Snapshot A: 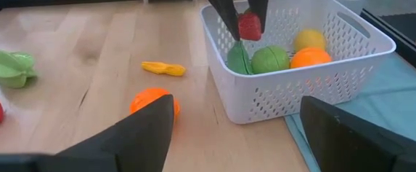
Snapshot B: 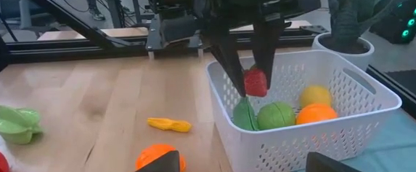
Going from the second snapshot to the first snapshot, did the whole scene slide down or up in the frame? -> up
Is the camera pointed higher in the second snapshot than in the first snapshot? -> yes
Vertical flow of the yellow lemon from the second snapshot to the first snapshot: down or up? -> up
